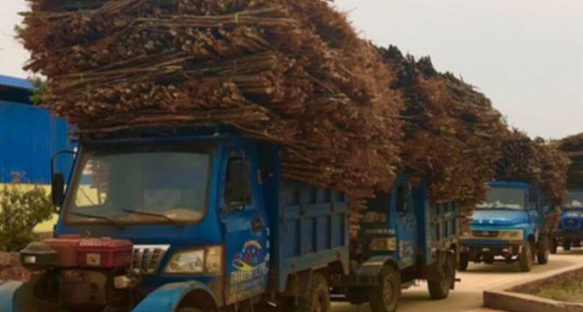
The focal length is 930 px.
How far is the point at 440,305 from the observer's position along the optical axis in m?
15.6

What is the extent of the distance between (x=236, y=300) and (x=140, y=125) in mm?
1894

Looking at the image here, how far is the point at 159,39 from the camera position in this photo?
30.1 ft

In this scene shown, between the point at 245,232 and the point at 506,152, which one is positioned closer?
the point at 245,232

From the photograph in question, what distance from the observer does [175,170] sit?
8.70 metres

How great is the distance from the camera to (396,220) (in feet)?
46.6

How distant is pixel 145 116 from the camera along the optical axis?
8.89 m

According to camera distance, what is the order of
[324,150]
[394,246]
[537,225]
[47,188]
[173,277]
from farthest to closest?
[47,188]
[537,225]
[394,246]
[324,150]
[173,277]

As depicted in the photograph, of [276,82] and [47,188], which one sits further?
[47,188]

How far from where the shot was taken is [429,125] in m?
15.1

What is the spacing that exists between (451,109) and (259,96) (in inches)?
325

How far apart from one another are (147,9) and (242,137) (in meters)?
1.61

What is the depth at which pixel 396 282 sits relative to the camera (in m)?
14.0

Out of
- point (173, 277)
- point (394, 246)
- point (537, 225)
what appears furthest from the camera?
point (537, 225)

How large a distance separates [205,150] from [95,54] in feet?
5.02

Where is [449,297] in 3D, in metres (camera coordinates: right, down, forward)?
(2.84, 2.55, 16.89)

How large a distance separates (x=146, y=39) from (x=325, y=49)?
6.72 feet

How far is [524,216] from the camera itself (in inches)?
926

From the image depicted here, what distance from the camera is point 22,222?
741 inches

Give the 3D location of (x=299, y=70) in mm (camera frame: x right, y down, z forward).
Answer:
(81, -881, 9579)

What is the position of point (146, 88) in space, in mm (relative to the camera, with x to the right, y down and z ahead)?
(-1393, -647, 8898)

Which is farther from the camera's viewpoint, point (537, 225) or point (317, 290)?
point (537, 225)

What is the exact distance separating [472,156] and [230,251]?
9.29 metres
